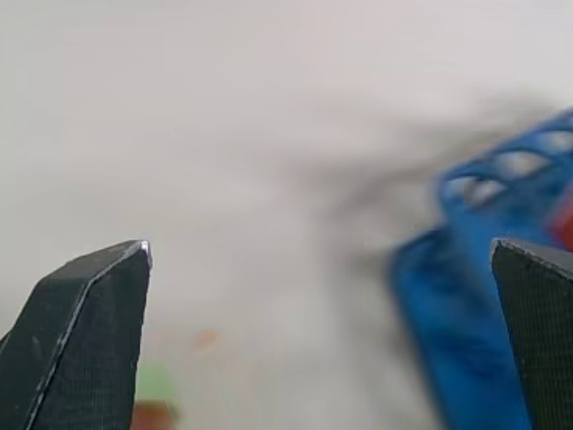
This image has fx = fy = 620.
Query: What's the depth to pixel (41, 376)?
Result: about 0.062 m
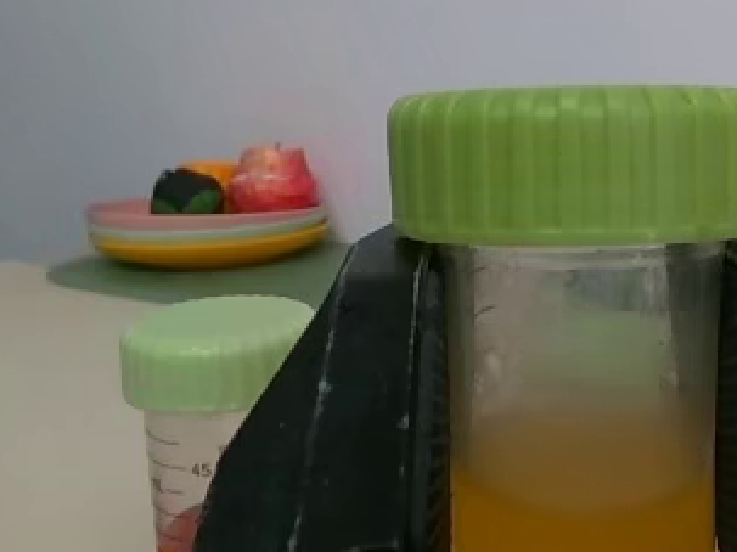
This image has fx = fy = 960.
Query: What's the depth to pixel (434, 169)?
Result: about 0.079 m
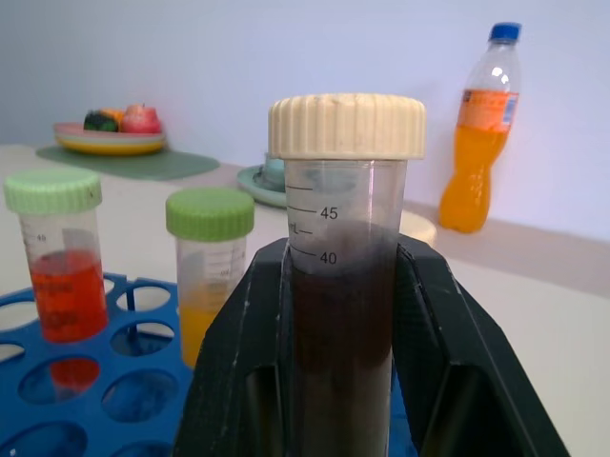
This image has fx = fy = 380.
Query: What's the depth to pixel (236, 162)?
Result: about 0.737 m
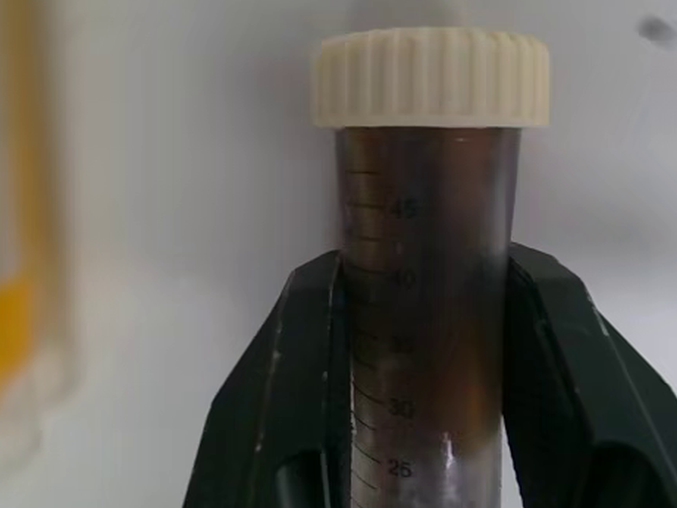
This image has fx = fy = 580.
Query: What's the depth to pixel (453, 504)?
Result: about 0.087 m
